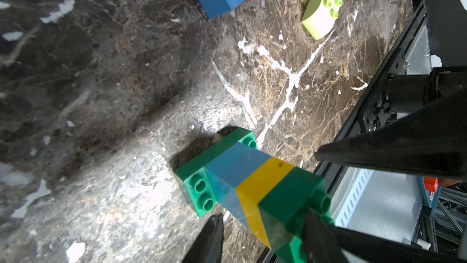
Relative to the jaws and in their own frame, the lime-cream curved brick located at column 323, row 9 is 7 centimeters right, 7 centimeters up and 18 centimeters forward.
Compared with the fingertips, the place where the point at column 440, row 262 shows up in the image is lower.
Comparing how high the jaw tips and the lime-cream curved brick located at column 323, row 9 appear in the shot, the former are lower.
